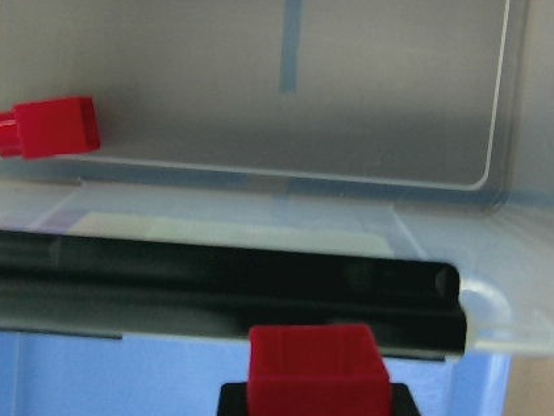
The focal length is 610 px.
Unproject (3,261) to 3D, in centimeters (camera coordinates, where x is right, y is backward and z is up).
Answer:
(-9.8, -21.9, -1.9)

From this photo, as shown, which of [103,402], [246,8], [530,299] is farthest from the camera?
[103,402]

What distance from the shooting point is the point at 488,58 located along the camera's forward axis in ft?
1.21

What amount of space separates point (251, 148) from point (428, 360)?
7.52 inches

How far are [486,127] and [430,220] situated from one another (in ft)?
0.22

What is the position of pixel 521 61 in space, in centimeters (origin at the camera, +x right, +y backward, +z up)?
(14.9, -37.0, 9.0)

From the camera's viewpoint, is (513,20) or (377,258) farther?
(513,20)

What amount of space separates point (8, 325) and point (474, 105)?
28.7 centimetres

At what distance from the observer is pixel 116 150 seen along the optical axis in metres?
0.37

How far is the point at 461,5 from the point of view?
36.3 centimetres

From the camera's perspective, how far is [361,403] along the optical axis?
13.8cm

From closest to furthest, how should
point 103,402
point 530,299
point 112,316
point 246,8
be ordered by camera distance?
point 112,316 → point 530,299 → point 246,8 → point 103,402

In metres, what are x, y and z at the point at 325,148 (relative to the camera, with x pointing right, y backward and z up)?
(0.030, -0.376, 0.037)

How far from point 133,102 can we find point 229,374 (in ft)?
0.61

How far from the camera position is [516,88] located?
37.3 cm

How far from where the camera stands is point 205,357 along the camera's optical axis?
0.40 meters

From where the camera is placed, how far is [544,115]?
1.216 ft

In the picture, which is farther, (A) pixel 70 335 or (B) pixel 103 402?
(B) pixel 103 402

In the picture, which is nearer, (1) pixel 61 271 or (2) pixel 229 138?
(1) pixel 61 271

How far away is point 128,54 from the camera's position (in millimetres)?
363

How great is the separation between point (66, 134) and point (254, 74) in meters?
0.12

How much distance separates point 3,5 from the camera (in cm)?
35.7

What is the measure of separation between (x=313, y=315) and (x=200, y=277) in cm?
4.3
